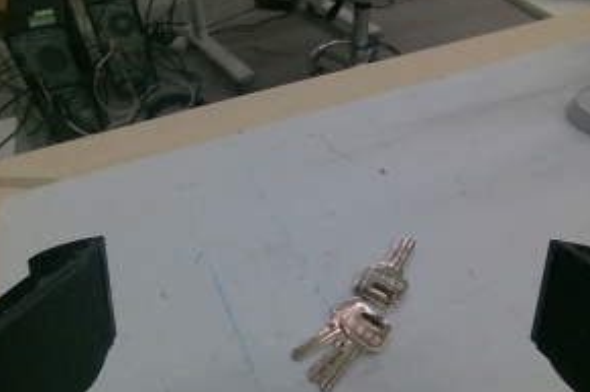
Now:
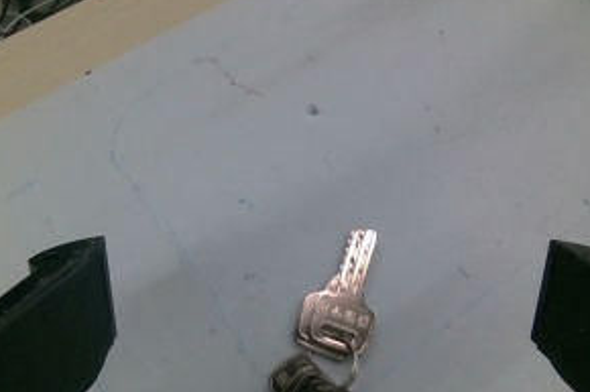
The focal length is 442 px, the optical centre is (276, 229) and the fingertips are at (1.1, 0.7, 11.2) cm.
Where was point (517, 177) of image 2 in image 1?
[517, 227]
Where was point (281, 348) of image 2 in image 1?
[344, 294]
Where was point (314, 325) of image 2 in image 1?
[367, 283]
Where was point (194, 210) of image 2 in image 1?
[297, 212]
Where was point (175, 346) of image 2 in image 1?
[275, 282]
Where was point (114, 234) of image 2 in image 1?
[243, 218]
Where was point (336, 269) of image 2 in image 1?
[386, 256]
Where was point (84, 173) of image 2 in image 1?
[229, 183]
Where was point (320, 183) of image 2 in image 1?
[381, 210]
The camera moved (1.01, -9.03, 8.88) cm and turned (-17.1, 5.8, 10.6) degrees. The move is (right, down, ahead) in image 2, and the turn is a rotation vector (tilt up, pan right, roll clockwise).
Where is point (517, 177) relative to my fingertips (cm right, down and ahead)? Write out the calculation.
Match in image 1: (517, 227)
Lens distortion: small
With the camera's turn undone = (517, 227) rotated by (17.1, -5.8, -10.6) degrees = (458, 53)
Parallax in y = 53 - 177 = -124 px
Pixels from centre = 53 - 229 = -176 px
Depth = (focal length × move down - pixels from centre × move ahead) / parallax = (442 × (-9.03) - (-176) × 8.88) / (-124) = (-3991.26 - (-1562.88)) / (-124) = -2428.38 / (-124) = 19.6 cm
Right of the camera = (x - centre x) × depth / focal length = (517 - 276) × 19.6 / 442 = 10.7 cm
Down from the camera = (y - centre y) × depth / focal length = (177 - 229) × 19.6 / 442 = -2.3 cm
Offset = (right, down, depth) - fingertips = (10.7, -2.3, 19.6) - (1.1, 0.7, 11.2) = (9.6, -3.0, 8.4) cm
Would the fingertips close on that exact spot? no
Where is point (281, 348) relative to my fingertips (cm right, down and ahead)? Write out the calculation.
Match in image 1: (344, 294)
Lens distortion: small
With the camera's turn undone = (344, 294) rotated by (17.1, -5.8, -10.6) degrees = (297, 152)
Parallax in y = 152 - 348 = -196 px
Pixels from centre = 152 - 229 = -77 px
Depth = (focal length × move down - pixels from centre × move ahead) / parallax = (442 × (-9.03) - (-77) × 8.88) / (-196) = (-3991.26 - (-683.76)) / (-196) = -3307.5 / (-196) = 16.9 cm
Right of the camera = (x - centre x) × depth / focal length = (281 - 276) × 16.9 / 442 = 0.2 cm
Down from the camera = (y - centre y) × depth / focal length = (348 - 229) × 16.9 / 442 = 4.5 cm
Offset = (right, down, depth) - fingertips = (0.2, 4.5, 16.9) - (1.1, 0.7, 11.2) = (-0.9, 3.8, 5.7) cm
Would the fingertips close on that exact spot? no
